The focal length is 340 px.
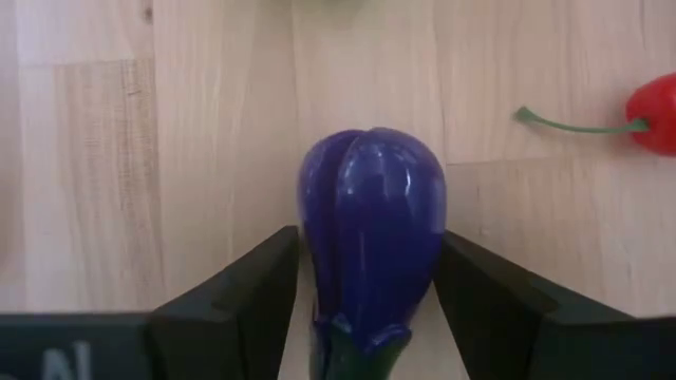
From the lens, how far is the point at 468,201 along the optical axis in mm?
108

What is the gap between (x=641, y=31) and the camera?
10.8 centimetres

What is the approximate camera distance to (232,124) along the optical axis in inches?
4.36

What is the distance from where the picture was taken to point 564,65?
4.28 inches

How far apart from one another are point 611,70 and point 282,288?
0.398 ft

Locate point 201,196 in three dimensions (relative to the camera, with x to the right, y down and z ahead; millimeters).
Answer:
(-44, 3, 110)

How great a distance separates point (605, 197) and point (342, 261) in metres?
0.088

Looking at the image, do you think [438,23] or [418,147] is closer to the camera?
[418,147]

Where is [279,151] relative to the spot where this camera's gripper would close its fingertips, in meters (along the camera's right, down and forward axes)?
(-0.029, -0.030, 0.001)

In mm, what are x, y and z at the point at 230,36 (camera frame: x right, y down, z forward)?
(-35, -50, 112)

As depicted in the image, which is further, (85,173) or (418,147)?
(85,173)

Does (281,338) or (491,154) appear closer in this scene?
(281,338)

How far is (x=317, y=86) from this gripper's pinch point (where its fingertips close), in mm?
54

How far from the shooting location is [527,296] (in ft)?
0.212

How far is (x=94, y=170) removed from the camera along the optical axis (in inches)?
4.40

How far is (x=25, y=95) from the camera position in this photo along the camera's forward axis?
113 millimetres

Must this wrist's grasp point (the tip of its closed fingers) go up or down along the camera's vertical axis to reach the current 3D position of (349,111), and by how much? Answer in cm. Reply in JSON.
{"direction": "up", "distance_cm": 4.3}

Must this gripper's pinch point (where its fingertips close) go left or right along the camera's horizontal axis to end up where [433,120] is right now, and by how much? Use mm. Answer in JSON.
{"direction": "right", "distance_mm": 20}

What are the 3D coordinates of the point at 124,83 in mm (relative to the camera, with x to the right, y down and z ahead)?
(-70, -34, 112)

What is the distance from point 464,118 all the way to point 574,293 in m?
0.062

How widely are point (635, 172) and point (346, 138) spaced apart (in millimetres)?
94

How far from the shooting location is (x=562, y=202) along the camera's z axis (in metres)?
0.107

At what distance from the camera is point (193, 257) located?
0.110 metres

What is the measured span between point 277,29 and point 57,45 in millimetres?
74

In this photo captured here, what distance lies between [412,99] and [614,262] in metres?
0.082
